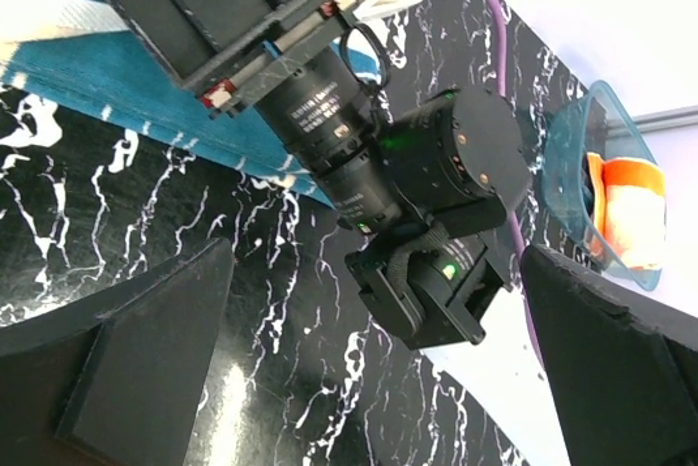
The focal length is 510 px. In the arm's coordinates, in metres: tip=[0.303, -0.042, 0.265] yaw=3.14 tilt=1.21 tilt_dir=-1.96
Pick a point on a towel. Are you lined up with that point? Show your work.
Towel: pixel (43, 34)
Where the gripper would land, going straight down: (94, 268)
Offset right in the image ≈ -0.051 m
Offset up in the image ≈ 0.132 m
Image right, in the arm's axes = (cos(yaw), sin(yaw)) = (cos(3.14), sin(3.14)) = (-1.000, 0.002)
Image up, in the arm's axes = (-sin(yaw), cos(yaw)) = (-0.002, -1.000)
Move = offset right × image right + offset up × image up = -0.051 × (-1.000, 0.002) + 0.132 × (-0.002, -1.000) = (0.051, -0.132) m
New position = tip + move = (0.303, -0.042) + (0.051, -0.132) = (0.354, -0.174) m
Distance to move = √(0.051² + (-0.132)²) = 0.142 m
Lined up (within 0.02 m)? 0.142 ≥ 0.02, so no
